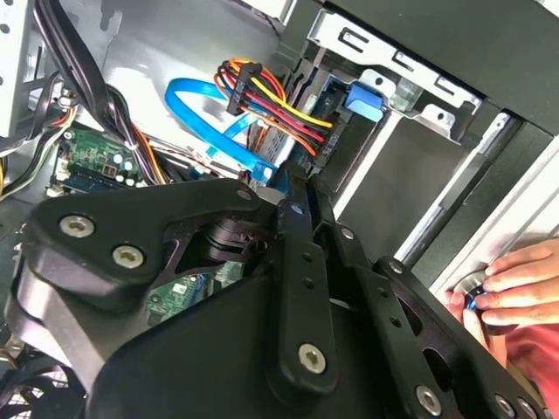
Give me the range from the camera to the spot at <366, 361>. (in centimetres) 8 centimetres
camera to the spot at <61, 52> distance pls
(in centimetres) 17 centimetres
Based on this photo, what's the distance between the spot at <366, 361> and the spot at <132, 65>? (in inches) 12 inches
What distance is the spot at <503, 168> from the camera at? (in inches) 6 inches
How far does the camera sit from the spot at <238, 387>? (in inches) 2 inches
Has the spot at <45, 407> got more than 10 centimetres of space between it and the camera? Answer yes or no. yes
